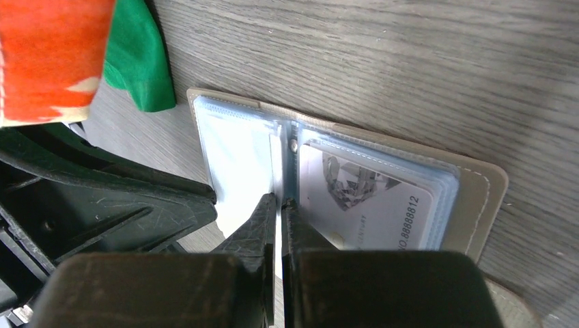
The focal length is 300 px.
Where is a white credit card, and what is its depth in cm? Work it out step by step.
Pixel: (366, 208)
Opposite edges: (299, 186), (424, 234)
Span in pixels = sqrt((424 - 299)^2 + (234 - 186)^2) = 134 px
True span ≈ 5.7 cm
Distance from the camera = focal length * true span / span in pixels = 300 * 5.7 / 134 = 12.8 cm
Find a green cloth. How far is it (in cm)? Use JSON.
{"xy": [135, 59], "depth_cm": 19.4}
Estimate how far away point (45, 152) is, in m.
0.14
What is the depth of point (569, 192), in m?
0.07
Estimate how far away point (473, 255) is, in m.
0.10
